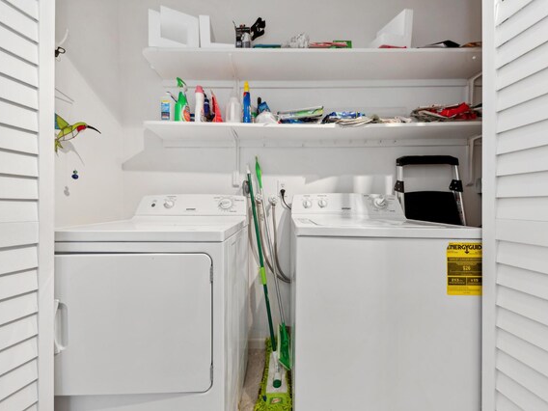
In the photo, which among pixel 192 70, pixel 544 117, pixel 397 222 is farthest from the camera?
pixel 192 70

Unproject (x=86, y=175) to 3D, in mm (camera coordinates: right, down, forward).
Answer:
(-1164, -188, 1752)

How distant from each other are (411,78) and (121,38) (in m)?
2.12

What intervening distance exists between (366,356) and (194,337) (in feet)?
2.20

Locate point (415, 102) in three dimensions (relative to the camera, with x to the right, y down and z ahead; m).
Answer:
(1.02, -0.75, 2.08)

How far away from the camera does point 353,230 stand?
3.73ft

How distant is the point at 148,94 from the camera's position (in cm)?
209

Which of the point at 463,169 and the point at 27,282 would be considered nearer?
the point at 27,282

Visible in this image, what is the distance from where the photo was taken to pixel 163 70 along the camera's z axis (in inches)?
76.0

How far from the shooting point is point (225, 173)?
2094mm

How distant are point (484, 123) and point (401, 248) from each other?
0.58m

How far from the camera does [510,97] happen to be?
1006mm

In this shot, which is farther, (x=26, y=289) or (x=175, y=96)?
(x=175, y=96)

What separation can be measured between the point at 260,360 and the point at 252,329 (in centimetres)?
22

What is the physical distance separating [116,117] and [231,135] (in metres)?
0.85

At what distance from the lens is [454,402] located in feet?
3.72

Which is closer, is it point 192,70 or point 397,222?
point 397,222

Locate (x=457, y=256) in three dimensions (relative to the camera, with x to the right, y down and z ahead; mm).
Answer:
(720, 199, 1125)

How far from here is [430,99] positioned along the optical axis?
6.81 feet

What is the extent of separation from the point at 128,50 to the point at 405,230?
7.26ft

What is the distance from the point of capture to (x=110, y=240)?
1.05m

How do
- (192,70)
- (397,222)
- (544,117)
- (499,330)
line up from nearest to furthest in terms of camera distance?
(544,117) < (499,330) < (397,222) < (192,70)

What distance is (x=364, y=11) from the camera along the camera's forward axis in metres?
2.07
